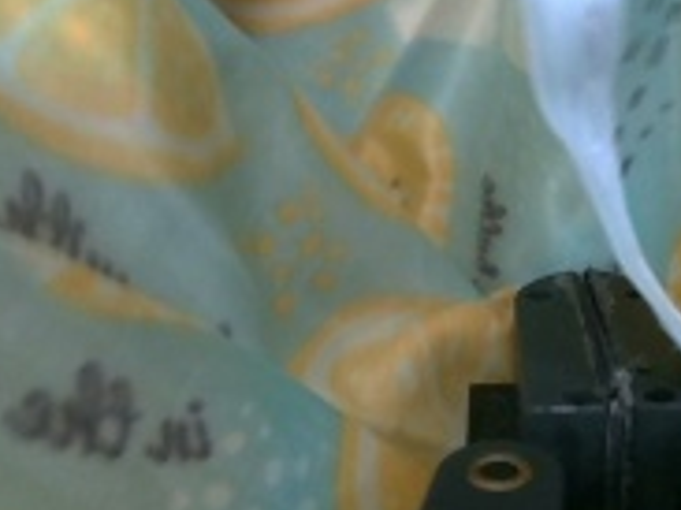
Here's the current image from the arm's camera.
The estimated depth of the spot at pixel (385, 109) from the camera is 12 centimetres.
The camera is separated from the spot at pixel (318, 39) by 13 centimetres.
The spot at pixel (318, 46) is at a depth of 13 centimetres.
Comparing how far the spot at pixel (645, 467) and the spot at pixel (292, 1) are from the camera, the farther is the spot at pixel (292, 1).
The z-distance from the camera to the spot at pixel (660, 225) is 10 centimetres.
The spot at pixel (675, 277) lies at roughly 10 centimetres from the camera.
